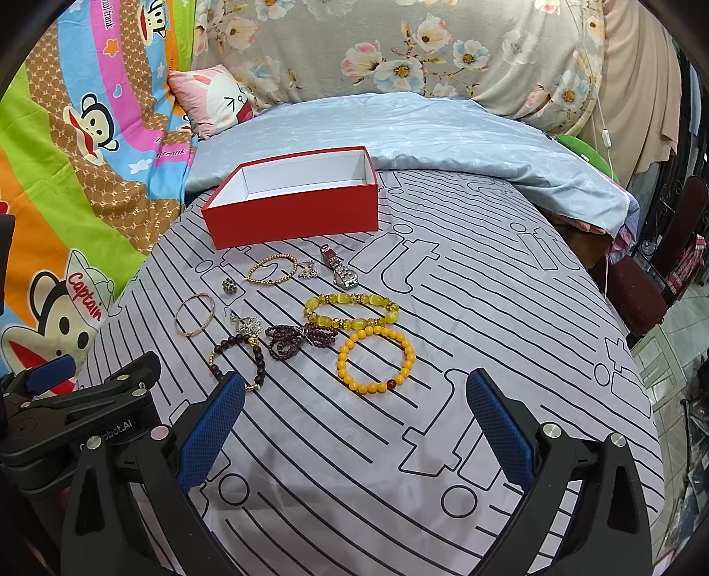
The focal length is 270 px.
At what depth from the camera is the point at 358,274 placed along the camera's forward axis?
293mm

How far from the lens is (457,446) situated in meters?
0.166

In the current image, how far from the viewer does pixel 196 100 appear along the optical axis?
680 mm

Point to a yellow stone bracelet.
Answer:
(351, 310)

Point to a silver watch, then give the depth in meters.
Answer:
(340, 270), 0.291 meters

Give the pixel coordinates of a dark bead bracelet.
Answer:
(237, 359)

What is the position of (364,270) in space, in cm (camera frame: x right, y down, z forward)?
(0.9, -2.9, 29.7)

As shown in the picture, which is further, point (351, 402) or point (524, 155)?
point (524, 155)

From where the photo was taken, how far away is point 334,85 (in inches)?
37.14

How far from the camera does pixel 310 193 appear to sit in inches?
11.72

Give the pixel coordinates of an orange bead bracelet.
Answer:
(375, 359)

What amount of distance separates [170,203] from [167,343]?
382 millimetres

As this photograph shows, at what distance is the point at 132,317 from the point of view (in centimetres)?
26.6

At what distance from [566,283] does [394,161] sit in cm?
36.7

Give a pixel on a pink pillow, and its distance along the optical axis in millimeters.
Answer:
(213,100), 724 millimeters

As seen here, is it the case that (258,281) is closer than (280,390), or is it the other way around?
(280,390)

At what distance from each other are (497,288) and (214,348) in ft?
0.969

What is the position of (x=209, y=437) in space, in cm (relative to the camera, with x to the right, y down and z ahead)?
(-4.9, 4.7, 7.4)

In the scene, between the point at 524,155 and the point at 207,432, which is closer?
the point at 207,432

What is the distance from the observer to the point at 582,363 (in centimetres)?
19.3

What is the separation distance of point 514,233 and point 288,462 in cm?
37.6

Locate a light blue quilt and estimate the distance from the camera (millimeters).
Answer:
[399,133], 584 millimeters

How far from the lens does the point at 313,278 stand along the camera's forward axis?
0.294m
